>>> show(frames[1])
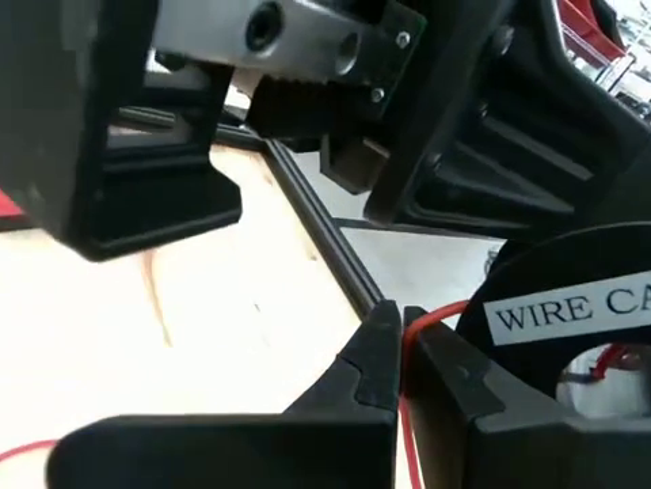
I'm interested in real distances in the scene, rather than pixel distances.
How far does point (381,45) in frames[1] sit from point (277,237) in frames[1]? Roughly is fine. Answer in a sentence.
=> Point (381,45) in frames[1] lies at a distance from point (277,237) in frames[1] of about 40 centimeters.
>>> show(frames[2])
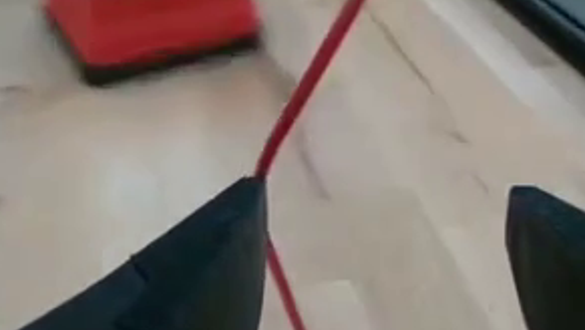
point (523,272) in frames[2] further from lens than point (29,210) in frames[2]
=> no
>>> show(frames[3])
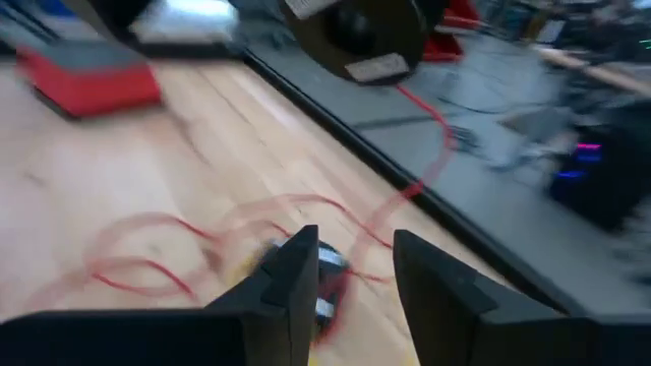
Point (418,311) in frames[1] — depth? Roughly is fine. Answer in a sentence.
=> Point (418,311) in frames[1] sits 10 centimeters from the camera.
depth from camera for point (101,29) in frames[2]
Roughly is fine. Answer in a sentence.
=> Point (101,29) in frames[2] lies at roughly 35 centimeters from the camera.
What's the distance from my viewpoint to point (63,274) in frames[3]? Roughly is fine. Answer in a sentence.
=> Point (63,274) in frames[3] is at a depth of 22 centimeters.
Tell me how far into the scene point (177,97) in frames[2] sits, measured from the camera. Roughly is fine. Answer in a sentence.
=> The camera is separated from point (177,97) in frames[2] by 36 centimeters.
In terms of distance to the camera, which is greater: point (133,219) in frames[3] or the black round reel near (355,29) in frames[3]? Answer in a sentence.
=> Of the pair point (133,219) in frames[3] and the black round reel near (355,29) in frames[3], the one farther out is point (133,219) in frames[3].
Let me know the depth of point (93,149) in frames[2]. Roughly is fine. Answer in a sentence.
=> Measured from the camera, point (93,149) in frames[2] is 32 centimeters away.
